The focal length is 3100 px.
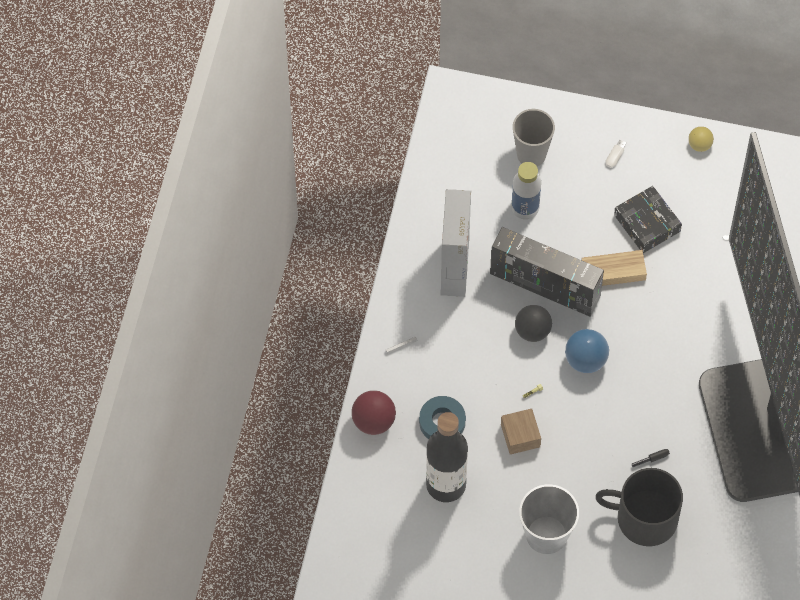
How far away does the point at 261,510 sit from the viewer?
5303 mm

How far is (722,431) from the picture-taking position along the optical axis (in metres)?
4.645

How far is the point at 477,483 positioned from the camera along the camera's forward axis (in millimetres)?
4620

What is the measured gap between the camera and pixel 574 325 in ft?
15.530

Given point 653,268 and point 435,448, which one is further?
point 653,268

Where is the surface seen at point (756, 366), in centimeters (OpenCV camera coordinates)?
(54.0, 10.1, 469.2)

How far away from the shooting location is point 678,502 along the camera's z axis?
14.948 ft

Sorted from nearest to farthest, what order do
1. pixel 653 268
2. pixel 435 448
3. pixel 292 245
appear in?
pixel 435 448 → pixel 653 268 → pixel 292 245

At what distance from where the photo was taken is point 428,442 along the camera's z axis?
449.3 cm

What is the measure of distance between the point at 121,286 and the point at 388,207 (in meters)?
0.499

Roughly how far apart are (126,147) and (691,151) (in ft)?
3.976

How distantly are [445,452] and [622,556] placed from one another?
0.325 meters

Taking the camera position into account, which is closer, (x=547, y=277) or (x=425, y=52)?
(x=547, y=277)

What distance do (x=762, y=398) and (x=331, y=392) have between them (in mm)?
989

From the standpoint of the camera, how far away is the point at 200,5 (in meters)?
5.742

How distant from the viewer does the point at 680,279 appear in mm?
4767

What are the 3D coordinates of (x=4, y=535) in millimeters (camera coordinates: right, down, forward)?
(-675, 402, 5283)
